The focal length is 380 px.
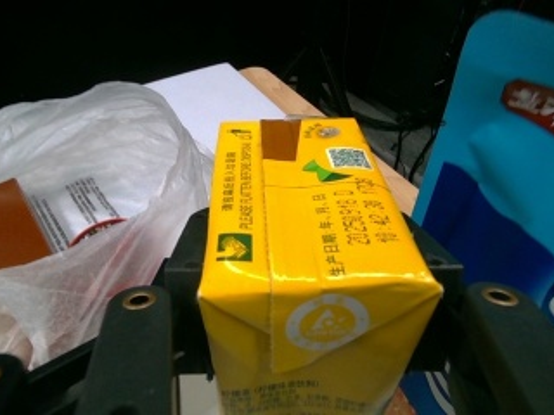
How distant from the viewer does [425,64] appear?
146.7 centimetres

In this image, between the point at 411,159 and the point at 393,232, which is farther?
the point at 411,159

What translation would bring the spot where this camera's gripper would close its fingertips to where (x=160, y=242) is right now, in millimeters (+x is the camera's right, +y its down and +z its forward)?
(-72, 14, 101)

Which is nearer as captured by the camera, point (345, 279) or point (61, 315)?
point (345, 279)

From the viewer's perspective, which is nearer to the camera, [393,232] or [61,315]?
[393,232]

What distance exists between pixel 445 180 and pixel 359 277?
9.6 centimetres

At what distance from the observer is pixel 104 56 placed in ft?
3.798

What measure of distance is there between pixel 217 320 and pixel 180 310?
0.010 meters

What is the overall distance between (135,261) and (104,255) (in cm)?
2.1

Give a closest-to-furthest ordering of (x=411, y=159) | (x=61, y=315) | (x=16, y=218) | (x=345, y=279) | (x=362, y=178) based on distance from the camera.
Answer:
(x=345, y=279) → (x=362, y=178) → (x=61, y=315) → (x=16, y=218) → (x=411, y=159)

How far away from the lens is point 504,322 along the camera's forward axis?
6.3 centimetres

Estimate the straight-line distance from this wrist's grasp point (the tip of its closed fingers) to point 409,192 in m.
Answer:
0.369

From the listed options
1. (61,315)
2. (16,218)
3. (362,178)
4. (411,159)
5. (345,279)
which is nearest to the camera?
(345,279)

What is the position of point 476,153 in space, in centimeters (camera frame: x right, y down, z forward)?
(6.8, -1.9, 13.1)

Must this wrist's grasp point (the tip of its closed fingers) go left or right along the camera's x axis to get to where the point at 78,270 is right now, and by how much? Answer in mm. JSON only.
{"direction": "left", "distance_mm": 98}

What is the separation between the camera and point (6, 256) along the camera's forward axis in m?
0.272

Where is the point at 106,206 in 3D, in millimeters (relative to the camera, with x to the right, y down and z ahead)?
(-176, -1, 381)

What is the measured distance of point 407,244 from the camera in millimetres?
73

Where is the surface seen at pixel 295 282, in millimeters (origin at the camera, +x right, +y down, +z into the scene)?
(3, 13, 66)

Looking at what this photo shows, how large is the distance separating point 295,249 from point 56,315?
0.146 m

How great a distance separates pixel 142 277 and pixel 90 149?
197 millimetres

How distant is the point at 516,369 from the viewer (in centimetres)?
5.4

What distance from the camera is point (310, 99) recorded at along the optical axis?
1631 millimetres

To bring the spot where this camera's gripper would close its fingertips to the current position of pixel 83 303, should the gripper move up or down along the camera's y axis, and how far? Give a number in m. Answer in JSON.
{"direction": "down", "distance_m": 0.039}

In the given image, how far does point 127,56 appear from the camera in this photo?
1195 mm

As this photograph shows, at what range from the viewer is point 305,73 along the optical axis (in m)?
1.543

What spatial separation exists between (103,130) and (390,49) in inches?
56.30
